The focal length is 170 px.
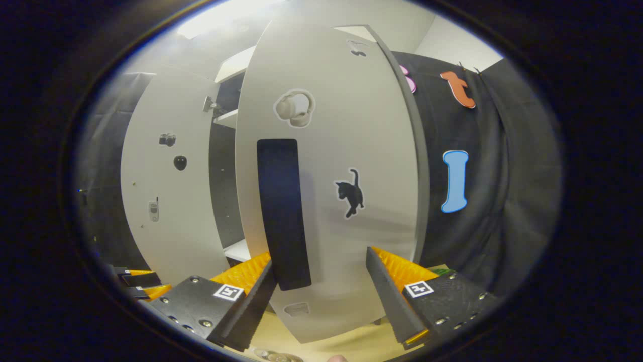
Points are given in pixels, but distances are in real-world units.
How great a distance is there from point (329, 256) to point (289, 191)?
0.088 meters

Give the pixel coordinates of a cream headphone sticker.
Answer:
[295,107]

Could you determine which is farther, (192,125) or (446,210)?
(446,210)

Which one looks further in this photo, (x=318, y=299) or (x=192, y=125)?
(x=192, y=125)

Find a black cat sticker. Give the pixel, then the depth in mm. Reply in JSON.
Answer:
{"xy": [350, 192], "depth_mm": 157}

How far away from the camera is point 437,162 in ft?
1.705

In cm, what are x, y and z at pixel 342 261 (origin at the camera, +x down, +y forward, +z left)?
(9.2, 15.1, -2.2)

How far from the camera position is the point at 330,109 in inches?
5.94

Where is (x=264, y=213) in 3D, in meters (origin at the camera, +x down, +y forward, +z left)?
(0.025, 0.112, 0.043)

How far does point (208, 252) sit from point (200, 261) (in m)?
0.042

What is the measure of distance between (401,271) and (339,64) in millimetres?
263

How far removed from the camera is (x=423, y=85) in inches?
18.78

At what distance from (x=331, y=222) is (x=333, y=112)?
127 millimetres

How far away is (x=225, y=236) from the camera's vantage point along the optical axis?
410 mm

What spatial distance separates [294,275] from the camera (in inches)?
4.63

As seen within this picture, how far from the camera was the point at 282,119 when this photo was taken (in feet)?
0.457

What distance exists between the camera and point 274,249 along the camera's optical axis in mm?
114

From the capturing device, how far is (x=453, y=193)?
50.5 centimetres

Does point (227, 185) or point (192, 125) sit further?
point (227, 185)
